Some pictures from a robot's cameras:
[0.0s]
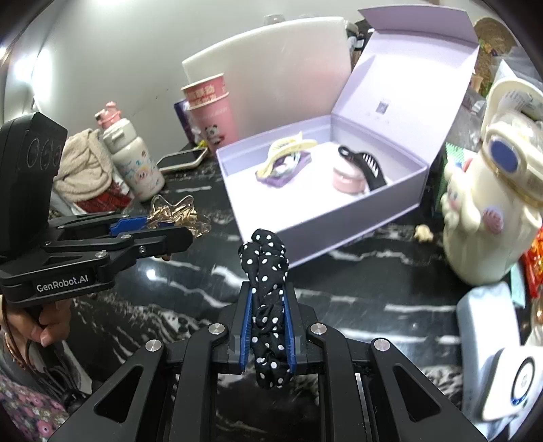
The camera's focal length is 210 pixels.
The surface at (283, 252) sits 13 centimetres from the camera.
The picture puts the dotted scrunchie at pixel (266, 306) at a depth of 10 centimetres.
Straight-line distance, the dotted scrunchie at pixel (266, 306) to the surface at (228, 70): 42 centimetres.
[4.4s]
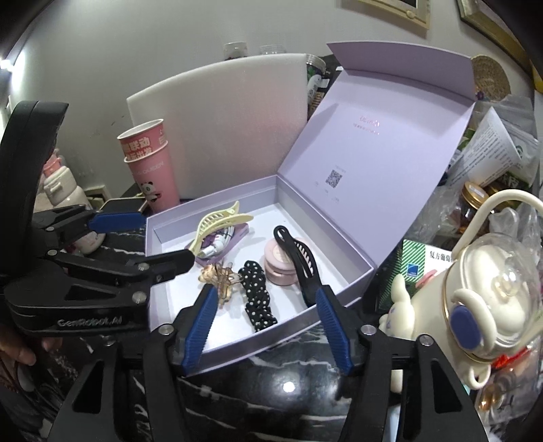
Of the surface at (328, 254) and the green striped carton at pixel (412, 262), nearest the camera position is the green striped carton at pixel (412, 262).
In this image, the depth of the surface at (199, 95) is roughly 27 centimetres.
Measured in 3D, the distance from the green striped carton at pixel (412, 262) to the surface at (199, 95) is 36 centimetres.
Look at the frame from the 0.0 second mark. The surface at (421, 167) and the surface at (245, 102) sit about 34 centimetres from each other.
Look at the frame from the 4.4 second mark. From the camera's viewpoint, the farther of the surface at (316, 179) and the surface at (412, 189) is the surface at (316, 179).
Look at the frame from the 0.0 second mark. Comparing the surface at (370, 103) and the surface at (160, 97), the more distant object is the surface at (160, 97).
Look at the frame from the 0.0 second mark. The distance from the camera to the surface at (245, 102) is 36 centimetres.
